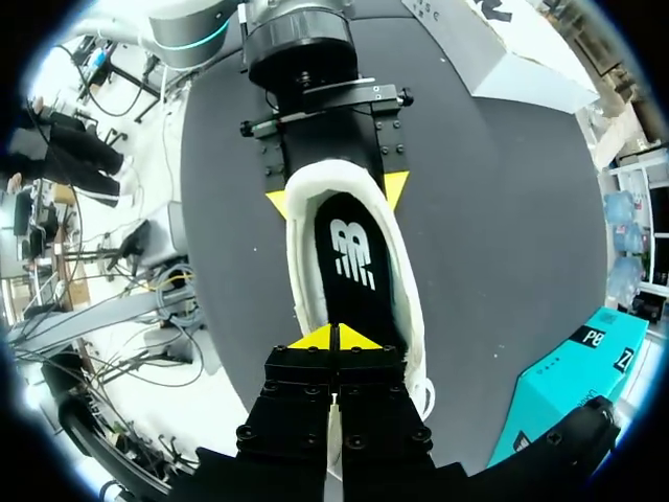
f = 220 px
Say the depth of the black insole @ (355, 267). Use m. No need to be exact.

That's 0.18 m.

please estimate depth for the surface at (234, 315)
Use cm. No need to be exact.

Looks like 23 cm.

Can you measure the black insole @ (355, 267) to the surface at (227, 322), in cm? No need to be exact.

Straight line: 17 cm.

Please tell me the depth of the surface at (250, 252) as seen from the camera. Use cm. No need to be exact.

I'd say 22 cm.

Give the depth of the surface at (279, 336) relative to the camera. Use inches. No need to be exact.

About 9 in.

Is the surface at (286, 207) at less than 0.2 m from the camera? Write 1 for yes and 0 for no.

1

